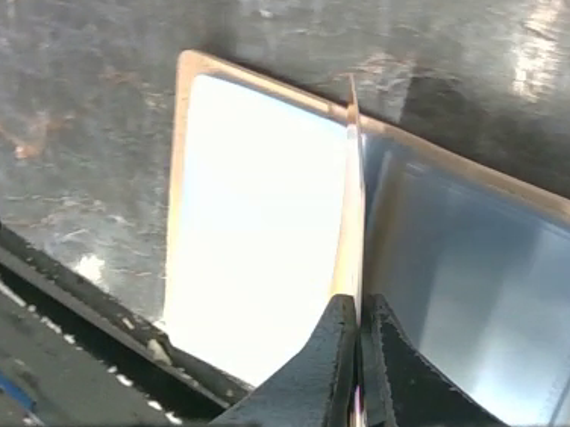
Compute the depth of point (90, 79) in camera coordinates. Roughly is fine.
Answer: It's roughly 26 cm from the lens.
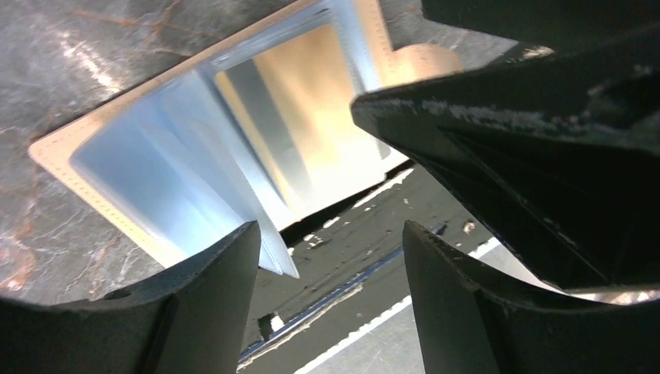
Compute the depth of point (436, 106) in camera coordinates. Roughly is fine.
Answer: It's roughly 8 cm from the lens.
